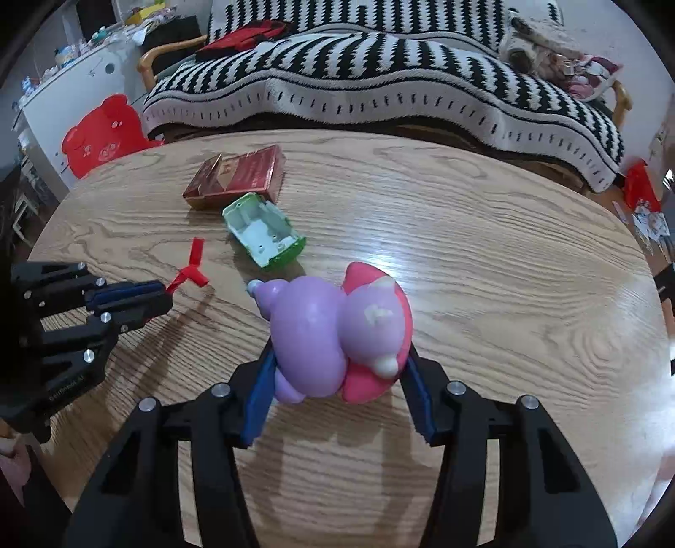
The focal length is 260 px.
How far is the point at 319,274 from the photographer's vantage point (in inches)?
6.88

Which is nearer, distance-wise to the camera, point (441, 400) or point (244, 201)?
point (441, 400)

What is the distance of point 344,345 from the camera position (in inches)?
3.70

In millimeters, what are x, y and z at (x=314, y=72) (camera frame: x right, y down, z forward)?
(-60, -495, 483)

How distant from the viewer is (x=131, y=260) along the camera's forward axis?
0.198 m

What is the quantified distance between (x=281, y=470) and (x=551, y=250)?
0.264 m

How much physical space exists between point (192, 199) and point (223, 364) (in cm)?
15.1

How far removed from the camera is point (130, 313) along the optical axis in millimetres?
114

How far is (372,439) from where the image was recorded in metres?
0.121

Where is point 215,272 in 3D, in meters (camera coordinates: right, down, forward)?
(-0.094, -0.003, 0.182)

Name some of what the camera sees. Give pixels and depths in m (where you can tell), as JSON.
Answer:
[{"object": "red bear-shaped stool", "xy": [101, 135]}, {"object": "green toy car shell", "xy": [263, 236], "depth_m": 0.168}, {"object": "red cigarette pack", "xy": [236, 177], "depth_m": 0.200}, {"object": "ribbon", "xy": [192, 274], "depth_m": 0.153}]

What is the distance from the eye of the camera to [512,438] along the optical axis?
0.057m

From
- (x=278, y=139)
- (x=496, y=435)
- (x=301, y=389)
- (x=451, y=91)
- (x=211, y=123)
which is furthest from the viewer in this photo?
(x=211, y=123)

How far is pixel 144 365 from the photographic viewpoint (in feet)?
0.477

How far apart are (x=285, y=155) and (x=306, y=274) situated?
0.493ft

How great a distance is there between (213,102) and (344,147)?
619 millimetres

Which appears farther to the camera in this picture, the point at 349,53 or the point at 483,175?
the point at 349,53

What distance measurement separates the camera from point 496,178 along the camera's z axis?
0.713 ft
